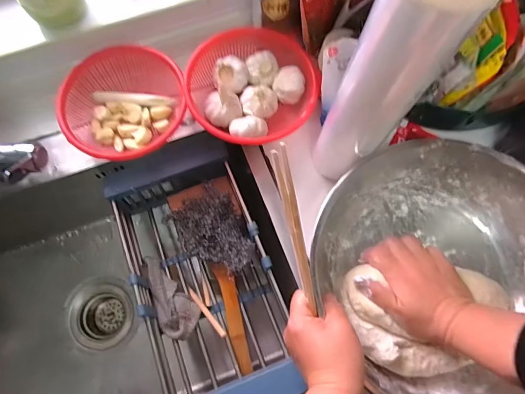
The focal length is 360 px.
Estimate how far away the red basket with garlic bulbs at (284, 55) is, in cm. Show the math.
Edges: (184, 85), (321, 85)
Real size: about 19.0 cm
Size in the image = 321 - 184 = 137 px
Depth = focal length * real size / size in the image = 360 * 19.0 / 137 = 49.9 cm
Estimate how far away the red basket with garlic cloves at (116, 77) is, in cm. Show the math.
Edges: (56, 102), (186, 103)
Real size: about 18.2 cm
Size in the image = sqrt((186 - 56)^2 + (103 - 102)^2) = 130 px
Depth = focal length * real size / size in the image = 360 * 18.2 / 130 = 50.4 cm
